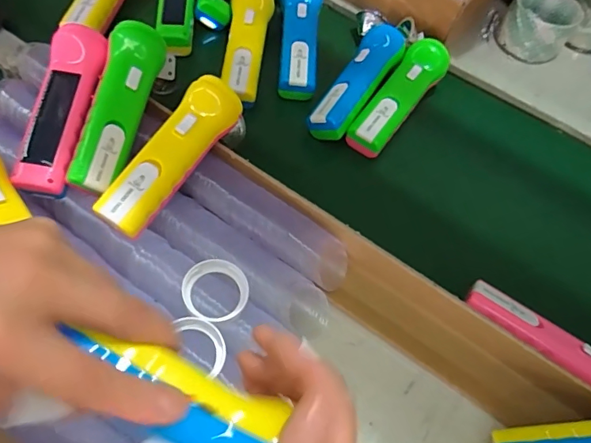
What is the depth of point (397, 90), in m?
0.492
